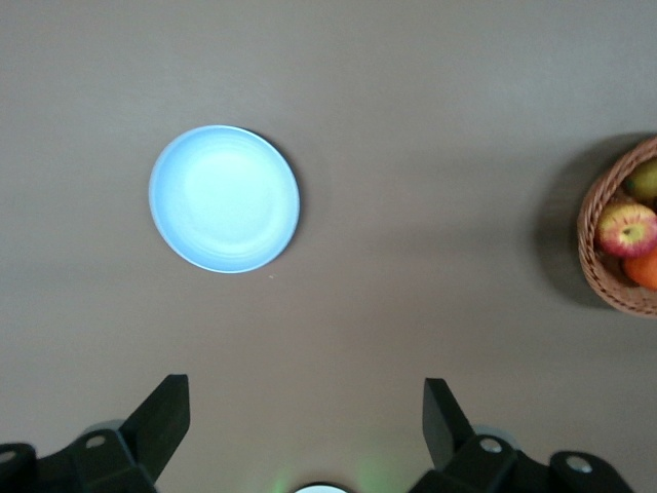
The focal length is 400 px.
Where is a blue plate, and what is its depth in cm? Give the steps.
Location: (222, 190)
Opposite edges: (149, 199), (299, 199)
Span in pixels = 299 - 149 = 150 px
Physical span ≈ 20.2 cm
Distance from the camera = focal length × physical span / span in pixels = 400 × 20.2 / 150 = 53.9 cm
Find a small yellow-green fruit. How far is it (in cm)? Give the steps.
Location: (640, 184)
Opposite edges: (640, 164), (640, 200)
Span in pixels = 200 - 164 = 36 px
Physical span ≈ 4.6 cm
Distance from the camera = focal length × physical span / span in pixels = 400 × 4.6 / 36 = 51.1 cm
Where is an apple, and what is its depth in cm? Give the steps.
Location: (626, 231)
Opposite edges: (626, 203), (626, 257)
Span in pixels = 257 - 203 = 54 px
Physical span ≈ 6.6 cm
Distance from the camera = focal length × physical span / span in pixels = 400 × 6.6 / 54 = 48.9 cm
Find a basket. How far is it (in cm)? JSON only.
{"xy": [603, 272], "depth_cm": 52.9}
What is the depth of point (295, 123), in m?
0.53
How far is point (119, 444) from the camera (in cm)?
10.4
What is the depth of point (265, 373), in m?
0.63
